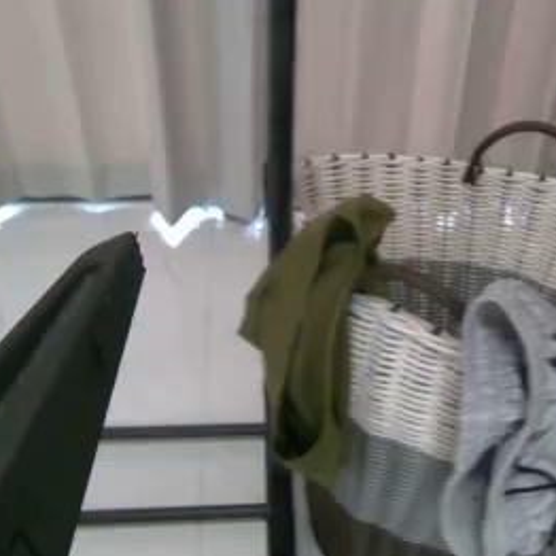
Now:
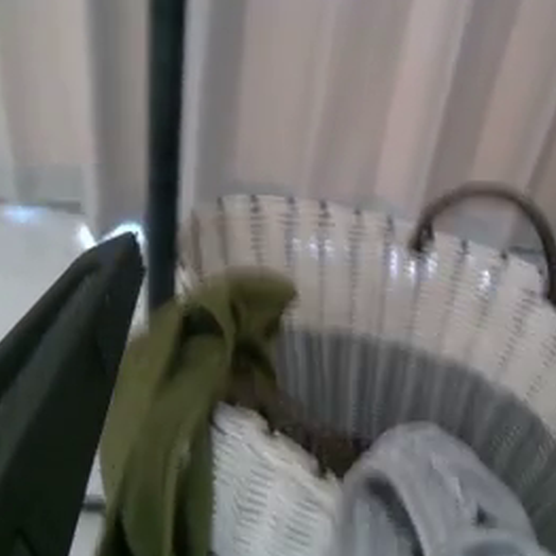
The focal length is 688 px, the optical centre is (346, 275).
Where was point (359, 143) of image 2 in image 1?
[391, 113]
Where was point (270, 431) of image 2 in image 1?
[395, 309]
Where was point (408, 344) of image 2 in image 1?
[469, 264]
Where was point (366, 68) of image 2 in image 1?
[392, 45]
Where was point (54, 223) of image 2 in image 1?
[129, 214]
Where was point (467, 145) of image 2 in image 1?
[488, 104]
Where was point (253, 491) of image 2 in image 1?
[384, 358]
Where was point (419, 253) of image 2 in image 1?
[472, 186]
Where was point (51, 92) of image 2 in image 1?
[118, 97]
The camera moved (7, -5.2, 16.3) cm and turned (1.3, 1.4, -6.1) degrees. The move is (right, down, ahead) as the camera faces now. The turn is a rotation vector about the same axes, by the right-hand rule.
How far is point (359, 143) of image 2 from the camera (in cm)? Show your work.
Same point in image 1: (391, 113)
Lens distortion: small
Corrected for the turn = (391, 113) rotated by (-1.3, -1.4, 6.1) degrees = (390, 134)
Shift in x = 390 - 359 = 31 px
Pixels from centre = 390 - 346 = 44 px
Depth = (focal length * move right - pixels from centre * move ahead) / shift = (688 * 7 - 44 * 16.3) / 31 = (4816 - 717.2) / 31 = 4098.8 / 31 = 132.2 cm
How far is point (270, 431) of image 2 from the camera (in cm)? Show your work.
Same point in image 1: (395, 309)
Lens distortion: small
Corrected for the turn = (395, 309) rotated by (-1.3, -1.4, 6.1) degrees = (374, 329)
Shift in x = 374 - 270 = 104 px
Pixels from centre = 374 - 346 = 28 px
Depth = (focal length * move right - pixels from centre * move ahead) / shift = (688 * 7 - 28 * 16.3) / 104 = (4816 - 456.4) / 104 = 4359.6 / 104 = 41.9 cm
